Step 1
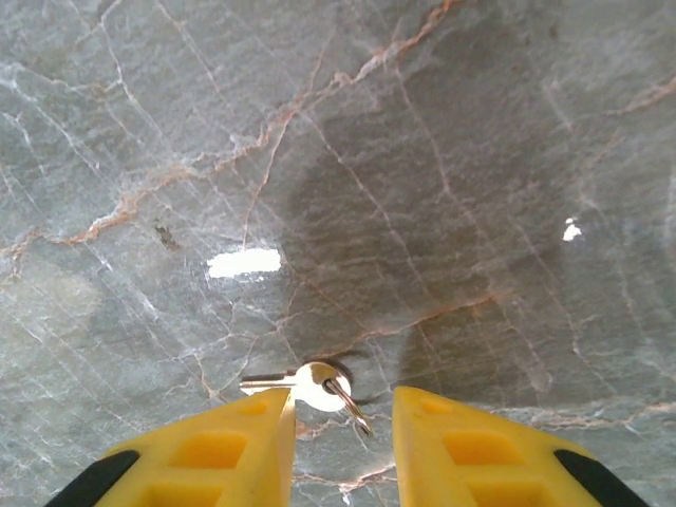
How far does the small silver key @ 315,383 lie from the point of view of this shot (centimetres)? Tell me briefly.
Maybe 10.0 centimeters.
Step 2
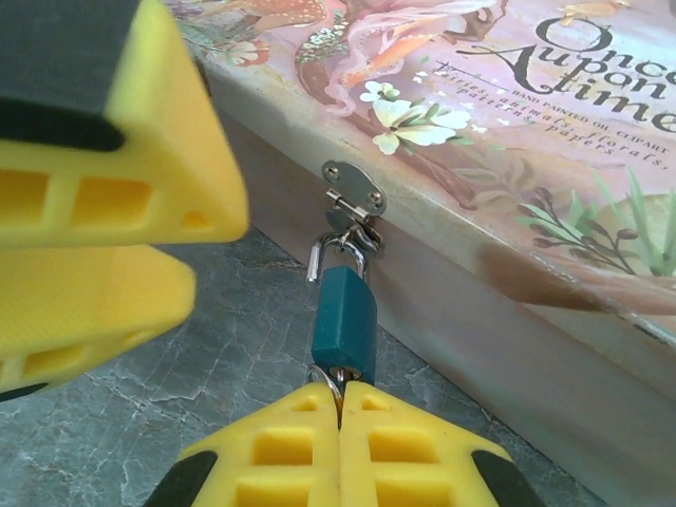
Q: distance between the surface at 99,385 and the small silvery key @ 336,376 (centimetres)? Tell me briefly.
~11.3 centimeters
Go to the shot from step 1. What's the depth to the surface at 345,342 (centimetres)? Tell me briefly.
Its depth is about 9.4 centimeters.
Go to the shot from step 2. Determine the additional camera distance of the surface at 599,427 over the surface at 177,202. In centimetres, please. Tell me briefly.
My estimate is 5.1 centimeters.
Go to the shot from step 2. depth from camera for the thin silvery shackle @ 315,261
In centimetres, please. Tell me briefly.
Roughly 12.0 centimeters.
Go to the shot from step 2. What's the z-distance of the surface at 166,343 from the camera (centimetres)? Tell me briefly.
The depth is 16.9 centimeters.
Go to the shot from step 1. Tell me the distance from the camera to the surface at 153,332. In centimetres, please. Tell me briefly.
10.6 centimeters, roughly.
